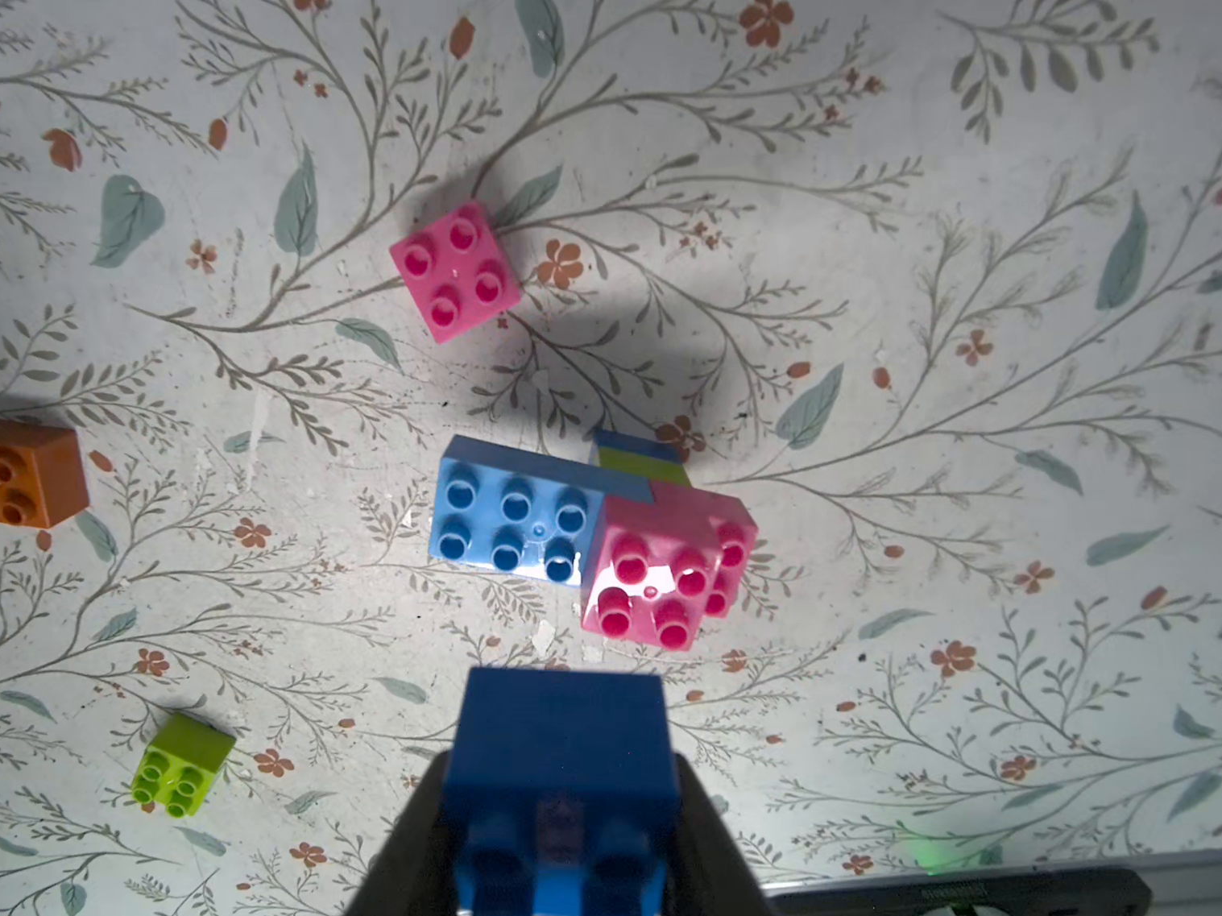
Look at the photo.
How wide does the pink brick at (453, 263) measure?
Best guess: 3.2 cm.
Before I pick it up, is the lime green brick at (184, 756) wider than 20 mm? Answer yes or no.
Yes
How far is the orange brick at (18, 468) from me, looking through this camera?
Looks like 19.7 cm.
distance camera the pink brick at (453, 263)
It's 17.1 cm away.
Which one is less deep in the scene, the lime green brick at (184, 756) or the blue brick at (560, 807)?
the blue brick
